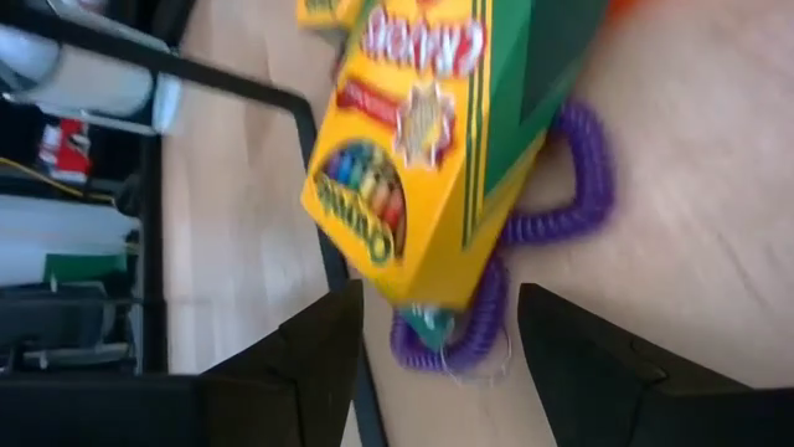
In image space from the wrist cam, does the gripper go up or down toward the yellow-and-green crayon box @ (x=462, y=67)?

up

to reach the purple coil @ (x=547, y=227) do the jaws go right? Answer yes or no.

yes

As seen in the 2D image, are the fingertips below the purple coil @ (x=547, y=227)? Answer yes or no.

yes

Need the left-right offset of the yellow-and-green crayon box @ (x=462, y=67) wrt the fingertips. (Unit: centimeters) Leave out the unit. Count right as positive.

+0.6

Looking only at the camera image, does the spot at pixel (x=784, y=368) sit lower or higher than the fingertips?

lower

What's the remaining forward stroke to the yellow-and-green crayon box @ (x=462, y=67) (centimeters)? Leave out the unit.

1.3

